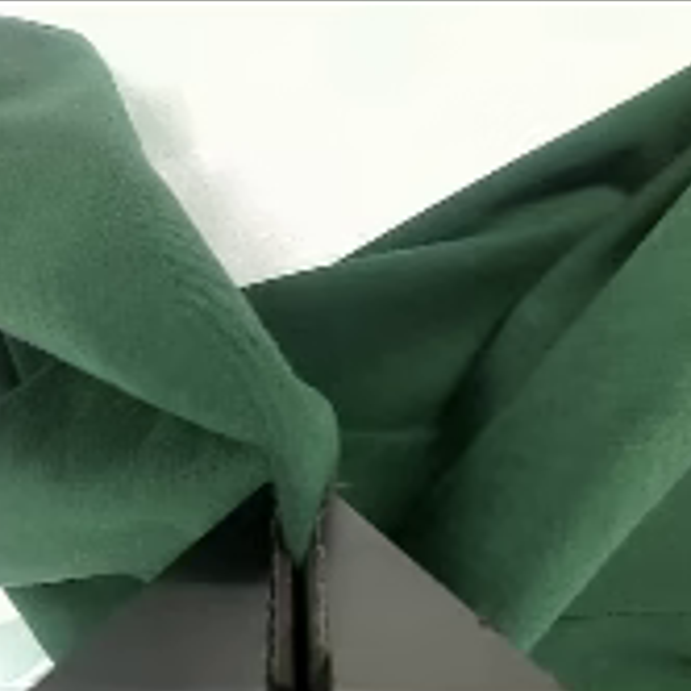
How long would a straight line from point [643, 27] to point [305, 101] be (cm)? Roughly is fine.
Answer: 11 centimetres
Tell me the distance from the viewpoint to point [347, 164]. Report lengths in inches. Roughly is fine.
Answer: 12 inches
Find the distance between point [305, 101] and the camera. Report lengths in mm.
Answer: 297 millimetres
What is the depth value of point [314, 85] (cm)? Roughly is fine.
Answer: 30 centimetres
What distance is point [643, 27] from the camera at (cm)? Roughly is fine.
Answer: 32 centimetres
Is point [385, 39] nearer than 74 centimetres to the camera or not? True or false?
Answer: true
